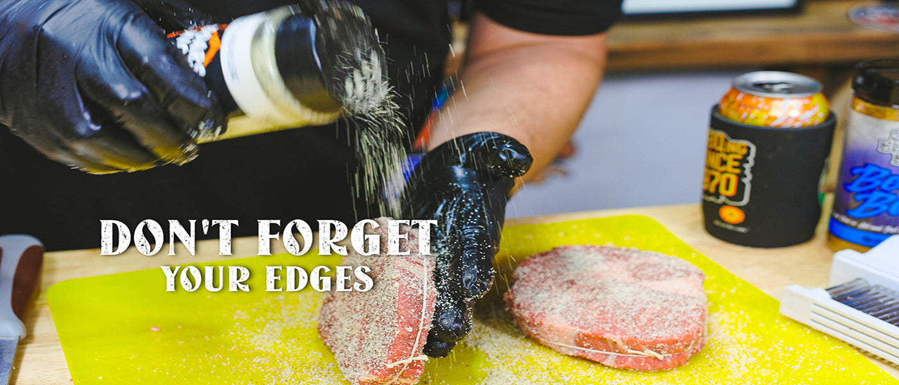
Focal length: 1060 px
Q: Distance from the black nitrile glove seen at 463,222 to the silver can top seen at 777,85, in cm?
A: Approx. 25.1 cm.
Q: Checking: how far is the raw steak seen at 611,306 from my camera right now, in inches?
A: Approx. 26.6 in.
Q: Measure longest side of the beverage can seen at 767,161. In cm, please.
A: Approx. 12.4 cm.
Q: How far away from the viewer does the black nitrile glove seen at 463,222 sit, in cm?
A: Approx. 66.5 cm.
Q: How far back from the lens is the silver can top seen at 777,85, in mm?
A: Approx. 742 mm.
